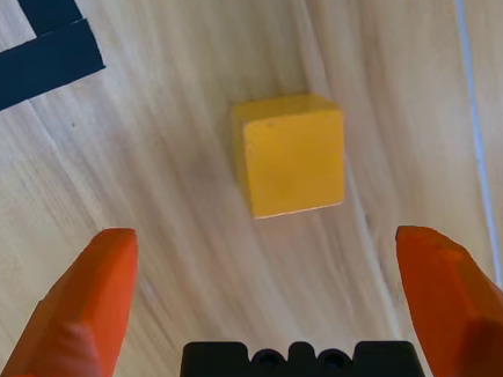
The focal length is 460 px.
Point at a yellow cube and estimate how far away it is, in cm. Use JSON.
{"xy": [288, 139], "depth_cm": 17.0}
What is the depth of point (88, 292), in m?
0.108
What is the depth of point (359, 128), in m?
0.215
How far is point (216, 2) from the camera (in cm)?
18.4
